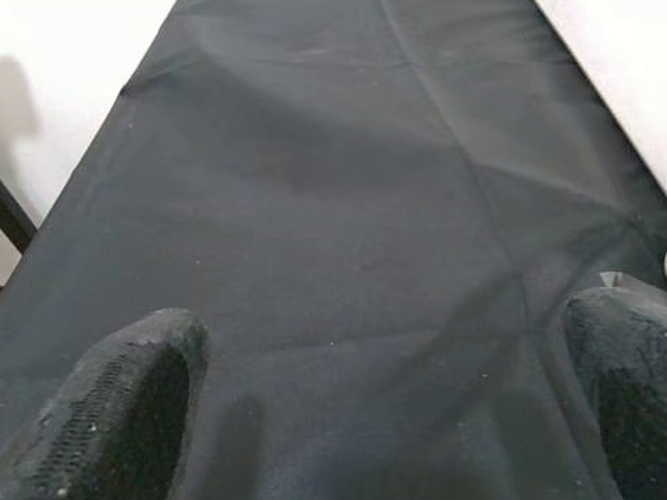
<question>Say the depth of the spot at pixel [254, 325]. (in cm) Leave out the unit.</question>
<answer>21.5</answer>
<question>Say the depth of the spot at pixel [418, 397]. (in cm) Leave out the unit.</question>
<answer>18.7</answer>
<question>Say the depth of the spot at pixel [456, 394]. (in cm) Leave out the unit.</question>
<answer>18.7</answer>
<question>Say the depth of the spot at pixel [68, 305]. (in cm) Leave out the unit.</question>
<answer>22.9</answer>
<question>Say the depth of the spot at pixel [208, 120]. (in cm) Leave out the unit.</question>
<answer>33.0</answer>
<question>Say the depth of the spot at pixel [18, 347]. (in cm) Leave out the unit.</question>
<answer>21.4</answer>
